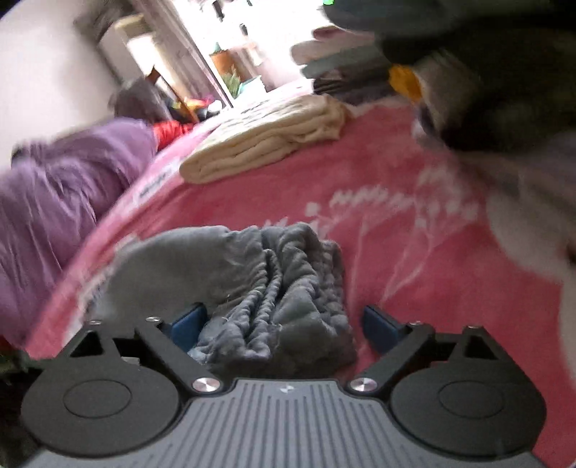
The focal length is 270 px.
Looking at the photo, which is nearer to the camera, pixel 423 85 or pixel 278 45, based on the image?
pixel 423 85

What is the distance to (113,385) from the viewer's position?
0.047 meters

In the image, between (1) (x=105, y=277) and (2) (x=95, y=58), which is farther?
(2) (x=95, y=58)

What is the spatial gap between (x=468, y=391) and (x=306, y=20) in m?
3.323

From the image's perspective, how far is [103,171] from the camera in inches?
27.96

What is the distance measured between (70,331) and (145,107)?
1311 mm

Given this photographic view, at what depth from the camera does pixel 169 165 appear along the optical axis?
0.702 meters

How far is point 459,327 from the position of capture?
106 millimetres

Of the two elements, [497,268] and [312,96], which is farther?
[312,96]

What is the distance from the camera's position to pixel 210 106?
1446mm

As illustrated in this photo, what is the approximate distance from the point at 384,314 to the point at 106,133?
102.0cm

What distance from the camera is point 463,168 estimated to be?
0.173m

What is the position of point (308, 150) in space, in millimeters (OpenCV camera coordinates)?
(26, -114, 312)

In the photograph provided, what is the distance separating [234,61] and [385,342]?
339.0 cm

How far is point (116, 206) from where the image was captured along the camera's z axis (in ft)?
2.384

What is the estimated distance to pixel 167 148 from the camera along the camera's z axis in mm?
1018

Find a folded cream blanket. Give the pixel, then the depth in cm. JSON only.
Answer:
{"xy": [266, 140], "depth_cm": 32.3}

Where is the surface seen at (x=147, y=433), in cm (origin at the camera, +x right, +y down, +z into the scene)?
(-2.8, 3.7, 3.7)
